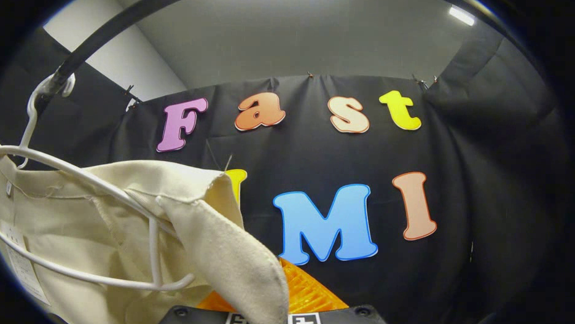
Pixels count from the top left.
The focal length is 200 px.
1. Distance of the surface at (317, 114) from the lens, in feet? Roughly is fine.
3
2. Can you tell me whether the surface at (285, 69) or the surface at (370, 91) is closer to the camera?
surface at (370, 91)
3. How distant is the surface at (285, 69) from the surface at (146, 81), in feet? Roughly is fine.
6
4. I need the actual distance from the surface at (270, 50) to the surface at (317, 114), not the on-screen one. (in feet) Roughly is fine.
6
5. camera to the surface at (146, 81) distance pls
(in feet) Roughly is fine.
6
